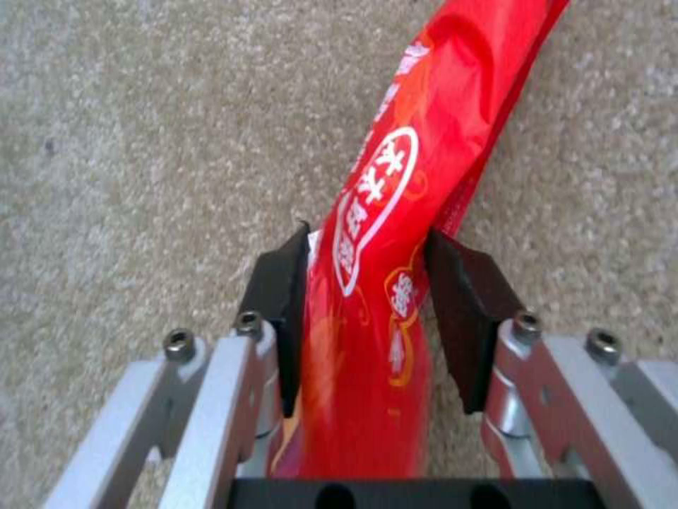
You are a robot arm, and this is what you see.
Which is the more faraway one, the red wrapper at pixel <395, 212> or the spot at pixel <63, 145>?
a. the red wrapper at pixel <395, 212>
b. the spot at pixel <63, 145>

b

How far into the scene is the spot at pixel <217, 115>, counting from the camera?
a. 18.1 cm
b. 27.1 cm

a

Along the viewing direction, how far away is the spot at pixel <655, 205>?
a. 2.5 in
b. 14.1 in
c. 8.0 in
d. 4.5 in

d

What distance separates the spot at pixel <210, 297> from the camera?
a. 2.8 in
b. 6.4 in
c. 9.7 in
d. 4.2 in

b

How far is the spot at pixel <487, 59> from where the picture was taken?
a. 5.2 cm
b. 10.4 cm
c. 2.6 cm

b

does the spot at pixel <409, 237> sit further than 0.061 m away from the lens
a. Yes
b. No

a

